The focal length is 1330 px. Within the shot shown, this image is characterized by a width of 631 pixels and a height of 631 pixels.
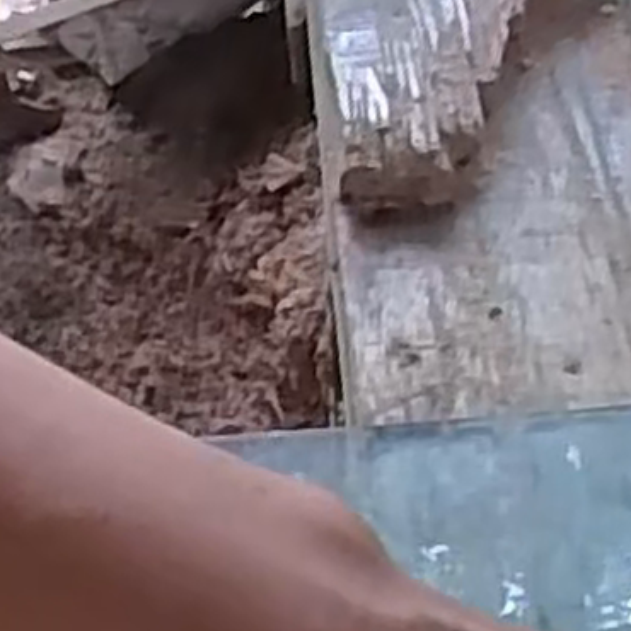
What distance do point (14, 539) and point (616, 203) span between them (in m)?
0.28

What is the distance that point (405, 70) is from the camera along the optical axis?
45.7 cm

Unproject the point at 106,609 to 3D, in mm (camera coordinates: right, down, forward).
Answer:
(-34, 48, 218)

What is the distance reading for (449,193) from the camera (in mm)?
439

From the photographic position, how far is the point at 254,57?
119.8 cm

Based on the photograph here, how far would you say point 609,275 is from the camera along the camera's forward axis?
418mm

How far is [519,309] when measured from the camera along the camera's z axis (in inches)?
16.04

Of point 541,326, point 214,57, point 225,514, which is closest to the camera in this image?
point 225,514

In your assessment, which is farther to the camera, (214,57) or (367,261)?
(214,57)

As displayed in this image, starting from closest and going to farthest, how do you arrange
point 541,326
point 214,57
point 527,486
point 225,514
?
1. point 225,514
2. point 527,486
3. point 541,326
4. point 214,57

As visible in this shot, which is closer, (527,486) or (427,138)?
(527,486)

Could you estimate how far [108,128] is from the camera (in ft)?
4.17

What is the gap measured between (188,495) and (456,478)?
14.1 centimetres

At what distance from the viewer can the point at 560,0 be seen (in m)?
0.50

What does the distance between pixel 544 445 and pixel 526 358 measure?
3.6 centimetres

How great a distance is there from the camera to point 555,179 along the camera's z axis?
1.475ft

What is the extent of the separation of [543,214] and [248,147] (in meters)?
0.77

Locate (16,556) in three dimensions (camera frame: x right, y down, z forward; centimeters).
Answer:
(-4.9, 3.9, 21.6)

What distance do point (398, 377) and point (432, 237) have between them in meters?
0.06

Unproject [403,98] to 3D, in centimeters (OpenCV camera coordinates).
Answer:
(2.9, -7.2, 44.9)

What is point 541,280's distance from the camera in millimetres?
416

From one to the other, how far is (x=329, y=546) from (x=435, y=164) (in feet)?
0.72

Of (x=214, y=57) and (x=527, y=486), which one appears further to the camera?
(x=214, y=57)
